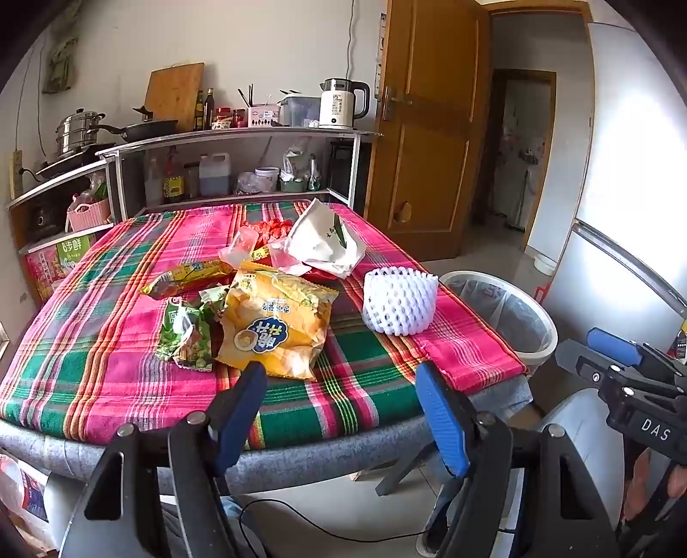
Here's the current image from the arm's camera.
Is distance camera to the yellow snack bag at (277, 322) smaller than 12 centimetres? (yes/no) No.
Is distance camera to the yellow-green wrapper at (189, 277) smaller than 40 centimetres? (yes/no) Yes.
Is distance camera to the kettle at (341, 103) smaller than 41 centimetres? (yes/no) No.
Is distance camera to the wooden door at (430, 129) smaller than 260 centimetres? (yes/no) Yes.
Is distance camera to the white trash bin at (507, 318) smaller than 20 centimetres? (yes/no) No.
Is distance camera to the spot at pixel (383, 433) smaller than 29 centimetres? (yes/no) Yes.
